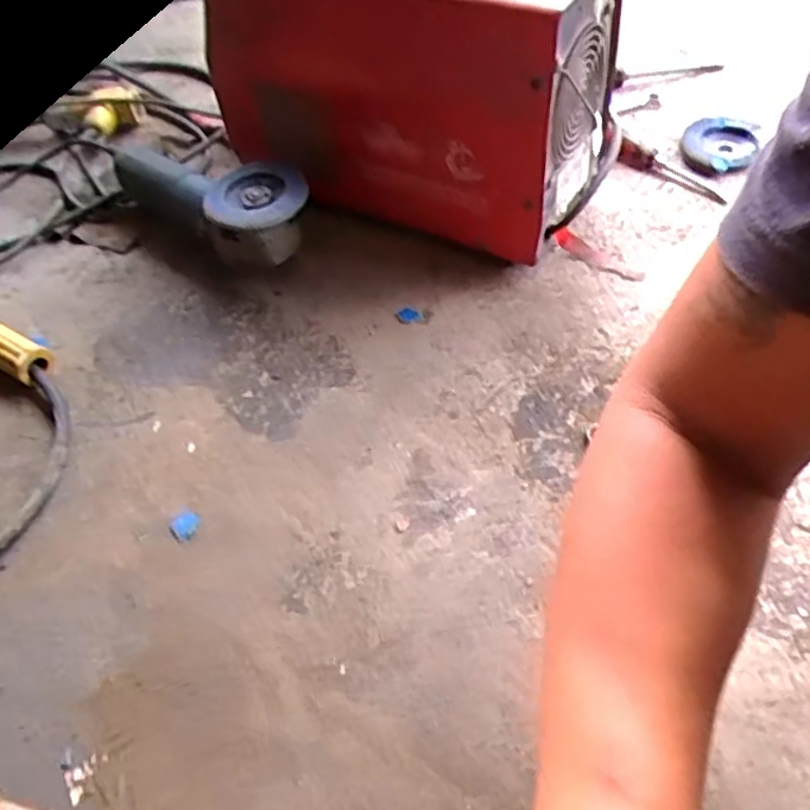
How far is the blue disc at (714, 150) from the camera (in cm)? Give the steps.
Edges: (679, 147), (759, 147)
Physical size: about 8.8 cm
Apparent size = 759 - 679 = 80 px
Focal length: about 730 px
Distance = focal length * physical size / apparent size = 730 * 8.8 / 80 = 80.3 cm
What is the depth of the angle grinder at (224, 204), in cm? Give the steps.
Edges: (115, 172), (309, 196)
Physical size: about 20.4 cm
Apparent size = sqrt((309 - 115)^2 + (196 - 172)^2) = 195 px
Distance = focal length * physical size / apparent size = 730 * 20.4 / 195 = 76.4 cm
